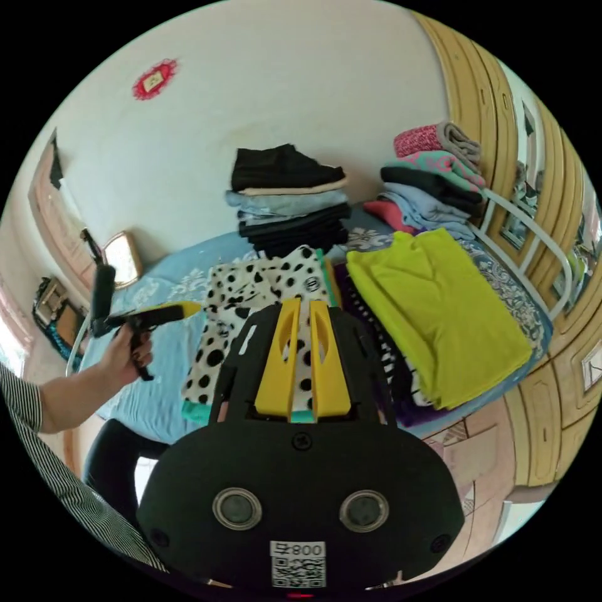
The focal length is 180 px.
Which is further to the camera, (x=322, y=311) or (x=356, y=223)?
(x=356, y=223)

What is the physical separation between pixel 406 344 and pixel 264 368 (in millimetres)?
250

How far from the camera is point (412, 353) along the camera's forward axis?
0.757 ft

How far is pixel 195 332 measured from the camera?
0.569 meters

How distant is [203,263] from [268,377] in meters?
0.997

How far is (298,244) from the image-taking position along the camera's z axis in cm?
63.8

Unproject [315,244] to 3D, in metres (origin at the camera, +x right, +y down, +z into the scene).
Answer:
(0.044, -0.232, 0.643)

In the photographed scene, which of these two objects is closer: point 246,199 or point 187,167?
point 246,199

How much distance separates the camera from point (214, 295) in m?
0.420

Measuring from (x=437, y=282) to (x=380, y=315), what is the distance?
0.544 feet

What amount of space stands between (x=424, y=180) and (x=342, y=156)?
0.491 meters

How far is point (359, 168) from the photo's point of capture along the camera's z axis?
31.46 inches

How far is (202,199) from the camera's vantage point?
85.3 centimetres

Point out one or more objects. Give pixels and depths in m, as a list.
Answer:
- lime-yellow garment (439, 313): 0.266 m

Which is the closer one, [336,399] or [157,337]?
[336,399]

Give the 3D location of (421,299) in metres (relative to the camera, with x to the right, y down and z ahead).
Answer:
(0.231, -0.012, 0.299)

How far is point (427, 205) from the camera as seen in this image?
0.518 metres

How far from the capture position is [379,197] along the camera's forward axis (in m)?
0.785
